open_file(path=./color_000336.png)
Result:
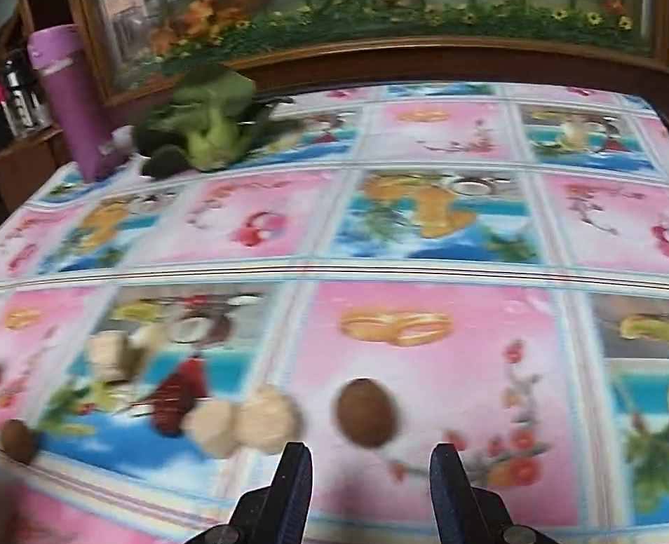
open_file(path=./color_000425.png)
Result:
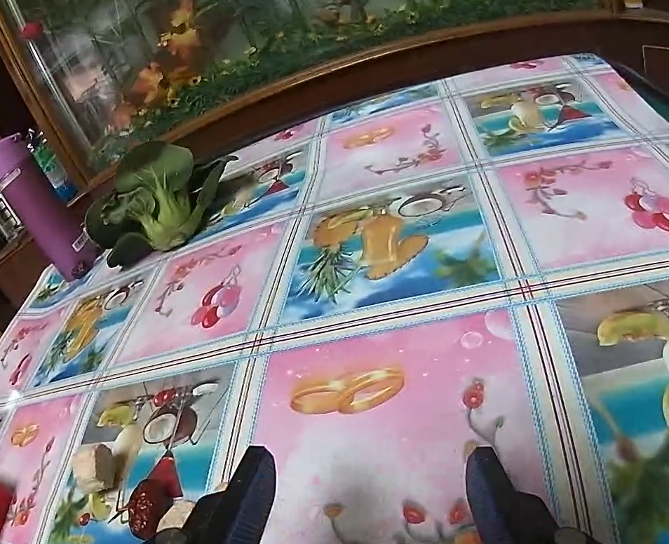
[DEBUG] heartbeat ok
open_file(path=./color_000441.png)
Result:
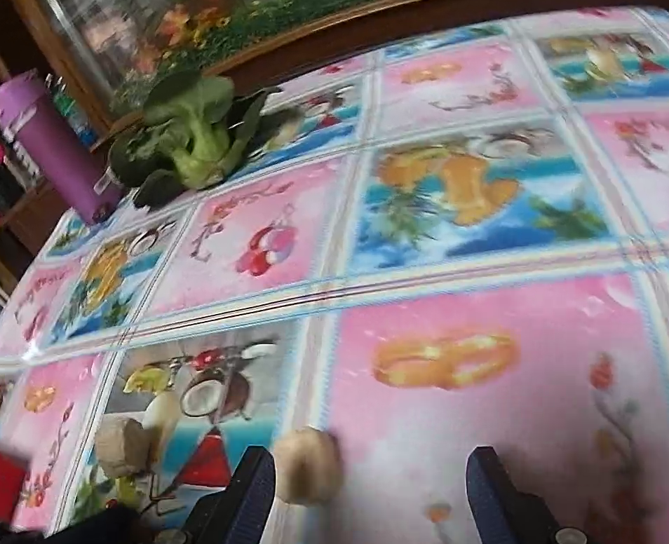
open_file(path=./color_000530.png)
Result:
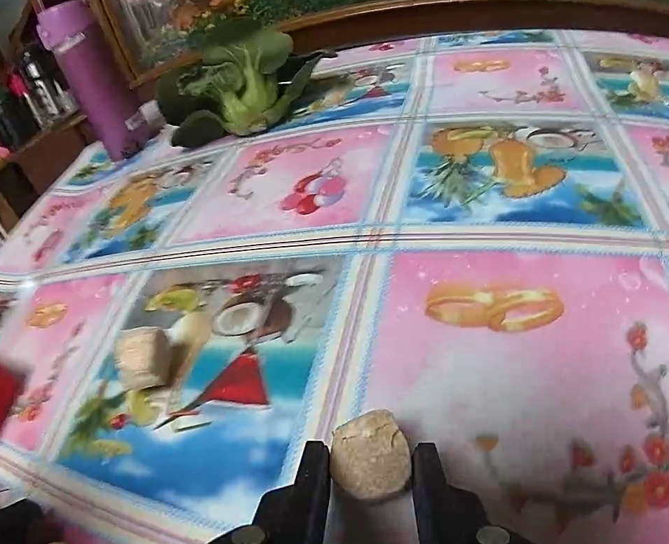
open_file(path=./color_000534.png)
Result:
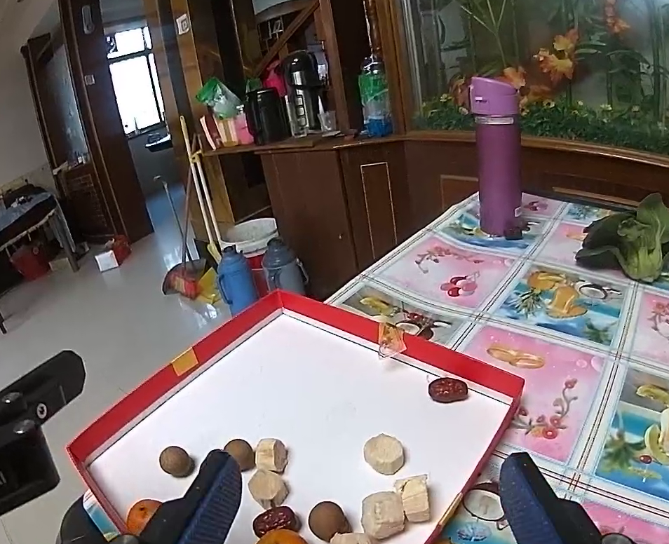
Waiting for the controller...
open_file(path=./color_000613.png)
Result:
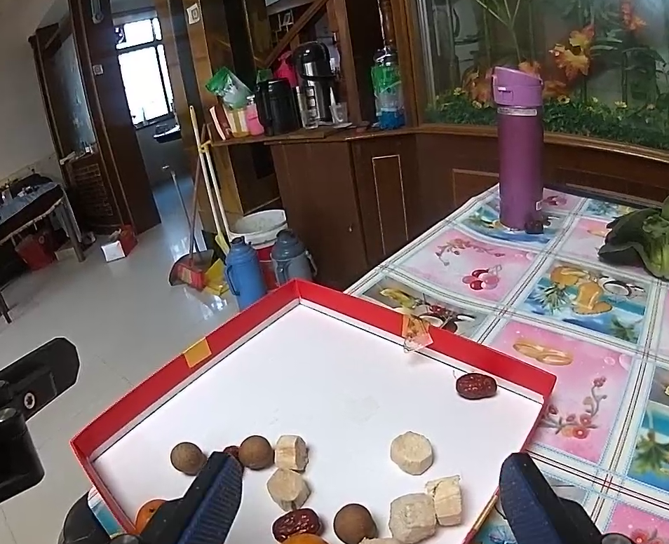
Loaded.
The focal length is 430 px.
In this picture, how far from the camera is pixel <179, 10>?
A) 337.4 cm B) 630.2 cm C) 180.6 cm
C
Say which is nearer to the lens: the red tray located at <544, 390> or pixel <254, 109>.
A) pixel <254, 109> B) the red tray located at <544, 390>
B
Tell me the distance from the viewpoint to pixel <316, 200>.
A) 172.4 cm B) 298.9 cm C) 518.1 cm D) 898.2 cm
A
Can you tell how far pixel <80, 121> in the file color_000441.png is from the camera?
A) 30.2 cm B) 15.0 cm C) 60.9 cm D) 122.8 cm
D
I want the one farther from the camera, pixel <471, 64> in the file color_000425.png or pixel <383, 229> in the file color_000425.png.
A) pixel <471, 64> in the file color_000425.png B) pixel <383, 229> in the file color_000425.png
A
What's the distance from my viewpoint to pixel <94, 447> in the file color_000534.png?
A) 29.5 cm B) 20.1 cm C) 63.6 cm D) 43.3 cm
A
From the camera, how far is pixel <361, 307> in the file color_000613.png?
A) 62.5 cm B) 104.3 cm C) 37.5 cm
C
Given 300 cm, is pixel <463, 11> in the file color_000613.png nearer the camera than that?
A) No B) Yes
B
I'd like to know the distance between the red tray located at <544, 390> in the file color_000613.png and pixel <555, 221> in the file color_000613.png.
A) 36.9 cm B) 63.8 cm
A
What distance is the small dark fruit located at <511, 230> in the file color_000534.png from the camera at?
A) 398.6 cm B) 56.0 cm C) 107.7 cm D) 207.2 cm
B
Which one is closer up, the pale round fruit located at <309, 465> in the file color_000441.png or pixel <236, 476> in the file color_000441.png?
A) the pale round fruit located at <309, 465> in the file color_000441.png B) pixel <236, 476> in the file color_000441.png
B
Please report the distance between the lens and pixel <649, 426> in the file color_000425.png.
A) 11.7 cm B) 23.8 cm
A
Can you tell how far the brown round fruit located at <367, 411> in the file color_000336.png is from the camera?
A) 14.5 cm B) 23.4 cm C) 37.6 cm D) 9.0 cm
A
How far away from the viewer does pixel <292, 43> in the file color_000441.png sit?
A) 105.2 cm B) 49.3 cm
A
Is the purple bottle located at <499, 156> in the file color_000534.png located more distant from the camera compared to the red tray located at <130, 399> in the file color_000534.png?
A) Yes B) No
A
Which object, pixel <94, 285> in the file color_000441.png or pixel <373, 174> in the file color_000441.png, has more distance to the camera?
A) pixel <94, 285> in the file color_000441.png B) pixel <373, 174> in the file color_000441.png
A
